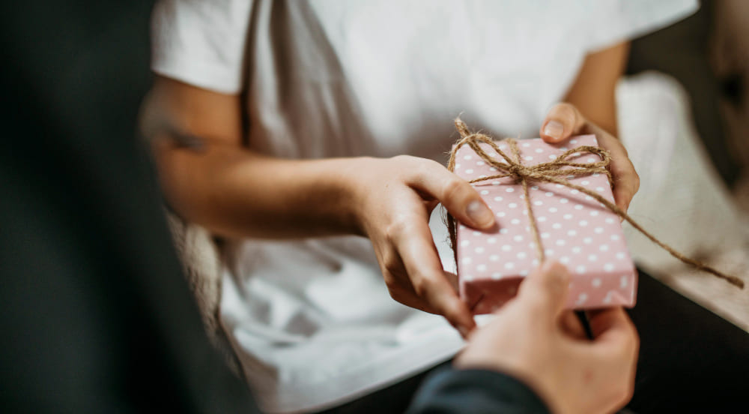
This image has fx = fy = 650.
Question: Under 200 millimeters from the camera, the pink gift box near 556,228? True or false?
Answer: false

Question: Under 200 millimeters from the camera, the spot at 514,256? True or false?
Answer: false

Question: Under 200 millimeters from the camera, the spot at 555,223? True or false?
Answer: false

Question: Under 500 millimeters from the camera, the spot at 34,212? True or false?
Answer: true

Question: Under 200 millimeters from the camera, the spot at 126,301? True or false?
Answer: false

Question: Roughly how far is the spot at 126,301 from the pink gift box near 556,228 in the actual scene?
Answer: 260 millimeters

